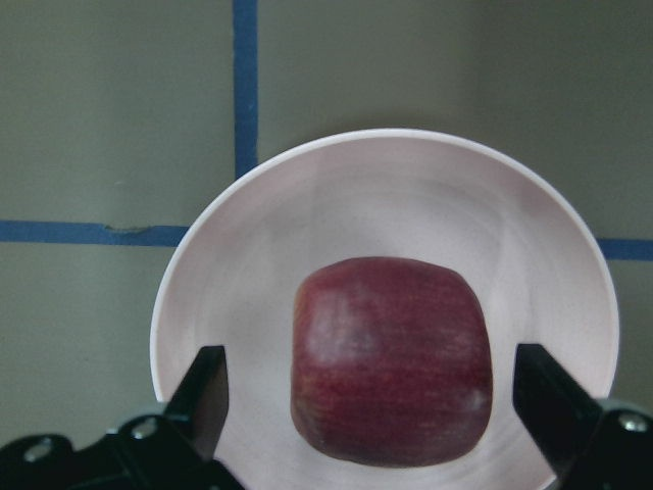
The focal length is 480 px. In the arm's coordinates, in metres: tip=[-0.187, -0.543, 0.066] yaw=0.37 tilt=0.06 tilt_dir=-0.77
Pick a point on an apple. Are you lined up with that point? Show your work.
Apple: pixel (391, 377)
Spot straight below the gripper: (369, 359)
Gap right in the image ~ 0.006 m
Gap up in the image ~ 0.003 m
Image right, in the arm's axes = (cos(yaw), sin(yaw)) = (cos(0.37), sin(0.37)) = (0.932, 0.362)
Image up, in the arm's axes = (-sin(yaw), cos(yaw)) = (-0.362, 0.932)
Move = gap right * image right + gap up * image up = 0.006 * (0.932, 0.362) + 0.003 * (-0.362, 0.932) = (0.005, 0.005) m
Goal = tip + move = (-0.187, -0.543) + (0.005, 0.005) = (-0.182, -0.538) m
Distance to move = sqrt(0.005**2 + 0.005**2) = 0.007 m
Lined up (within 0.02 m)? 0.007 < 0.02, so yes
